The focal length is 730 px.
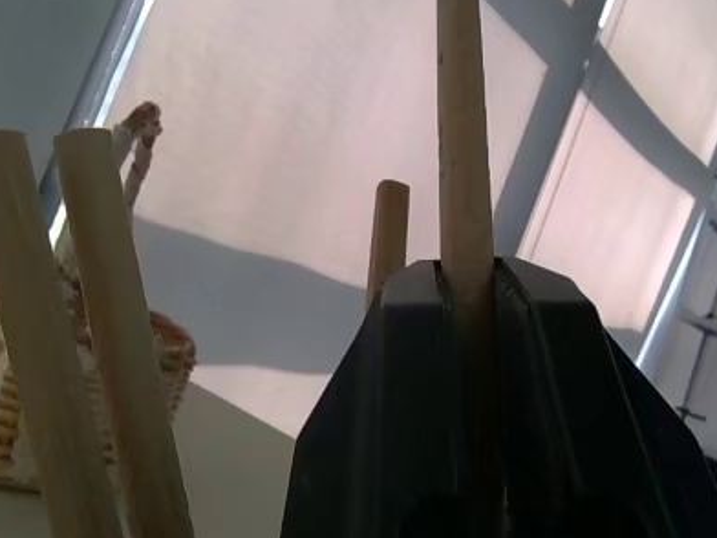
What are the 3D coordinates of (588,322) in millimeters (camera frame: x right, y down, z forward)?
(23, 5, 73)

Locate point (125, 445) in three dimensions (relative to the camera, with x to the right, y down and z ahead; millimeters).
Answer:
(-32, 24, 104)

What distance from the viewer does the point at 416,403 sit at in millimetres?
65

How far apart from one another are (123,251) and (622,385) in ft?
0.24

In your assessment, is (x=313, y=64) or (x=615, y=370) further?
(x=313, y=64)

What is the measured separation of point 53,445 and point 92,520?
1.2 centimetres

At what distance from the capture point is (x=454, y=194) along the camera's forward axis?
93 millimetres

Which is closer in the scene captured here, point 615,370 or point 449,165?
point 615,370

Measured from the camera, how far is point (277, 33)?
1.10 m

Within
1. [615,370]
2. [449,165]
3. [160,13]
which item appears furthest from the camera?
[160,13]

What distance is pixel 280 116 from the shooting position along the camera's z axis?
1.16 meters

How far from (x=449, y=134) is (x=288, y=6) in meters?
1.08

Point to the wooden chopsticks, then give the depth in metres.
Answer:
(458, 59), 0.098 metres

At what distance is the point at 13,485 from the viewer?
1.462 feet

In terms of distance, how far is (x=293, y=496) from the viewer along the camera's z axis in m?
0.07

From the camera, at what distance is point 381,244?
15.2 centimetres

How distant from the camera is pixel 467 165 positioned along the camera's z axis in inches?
3.75

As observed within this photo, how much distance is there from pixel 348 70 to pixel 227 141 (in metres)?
0.26
